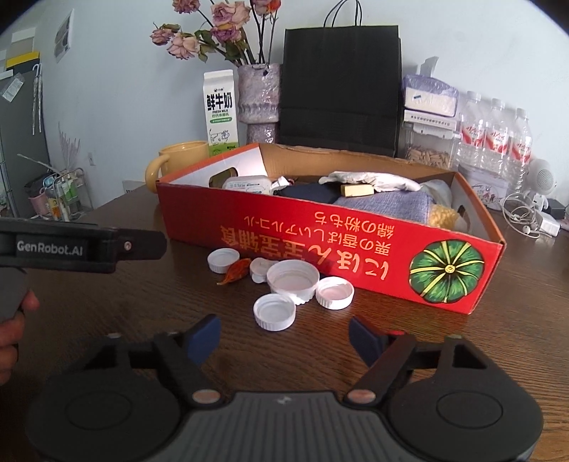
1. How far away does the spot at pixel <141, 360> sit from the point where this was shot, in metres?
0.078 m
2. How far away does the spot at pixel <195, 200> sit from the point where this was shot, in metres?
0.236 m
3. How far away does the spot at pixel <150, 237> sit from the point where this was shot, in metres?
0.147 m
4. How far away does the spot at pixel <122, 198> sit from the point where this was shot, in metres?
0.438 m
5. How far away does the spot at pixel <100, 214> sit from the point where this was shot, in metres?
0.376 m
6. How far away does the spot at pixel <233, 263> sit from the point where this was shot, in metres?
0.232 m
